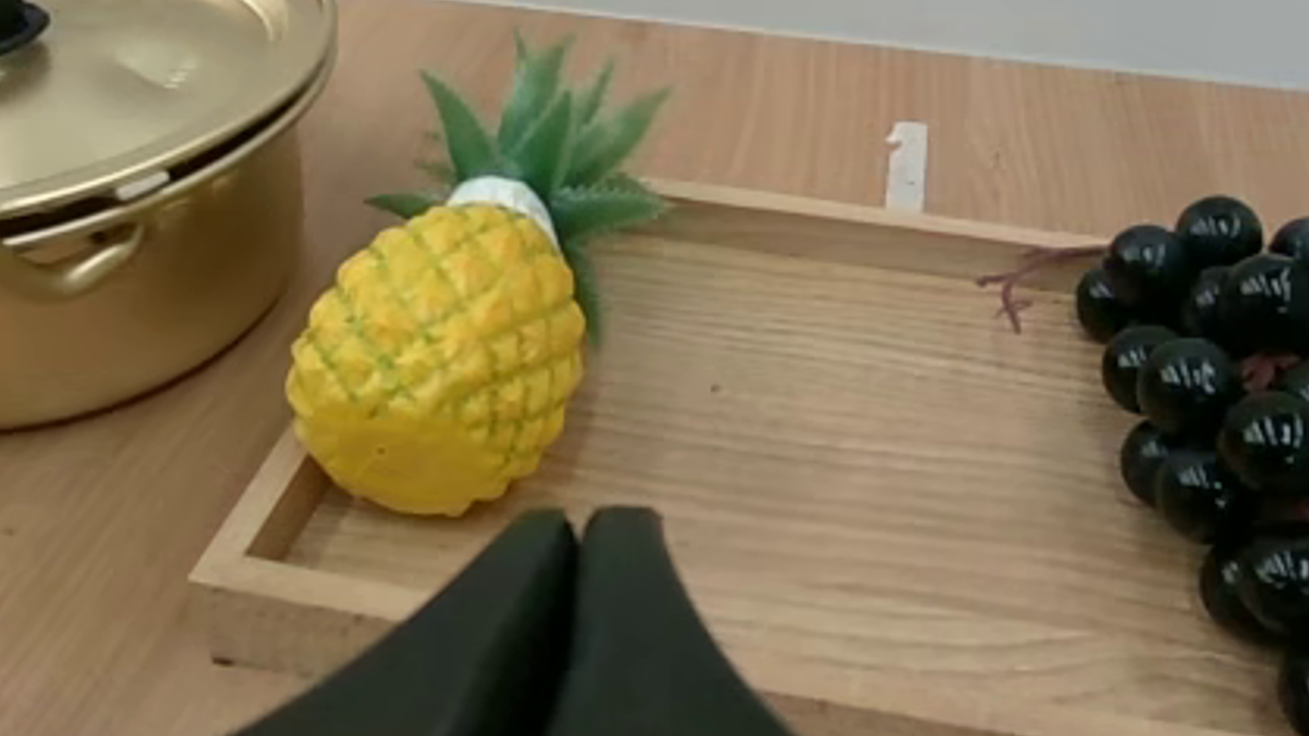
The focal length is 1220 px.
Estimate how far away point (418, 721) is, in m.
0.07
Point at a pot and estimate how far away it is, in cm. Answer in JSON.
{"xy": [7, 173], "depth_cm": 26.0}
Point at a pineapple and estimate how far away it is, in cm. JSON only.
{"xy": [439, 352], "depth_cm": 23.4}
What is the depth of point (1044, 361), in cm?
31.7
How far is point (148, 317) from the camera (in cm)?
28.8
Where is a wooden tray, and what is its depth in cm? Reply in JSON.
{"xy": [912, 546], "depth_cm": 26.6}
